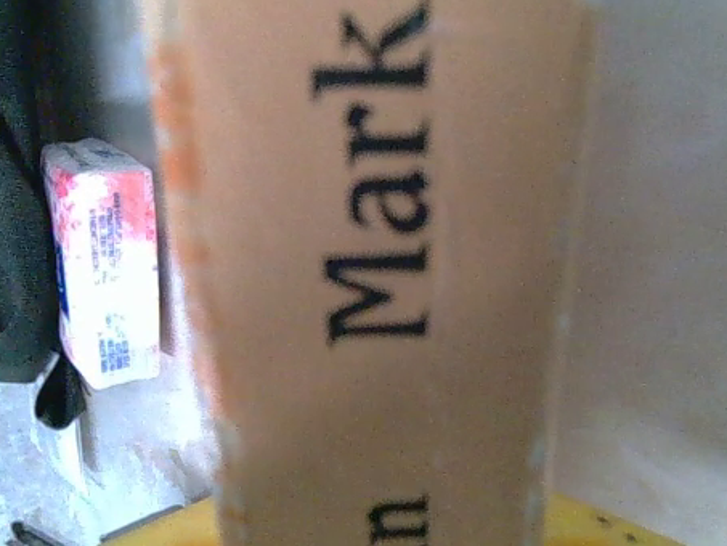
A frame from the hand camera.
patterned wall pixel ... not in the image
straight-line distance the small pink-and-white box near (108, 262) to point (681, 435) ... 181 mm
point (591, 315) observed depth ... 110 mm
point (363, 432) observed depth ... 44 mm
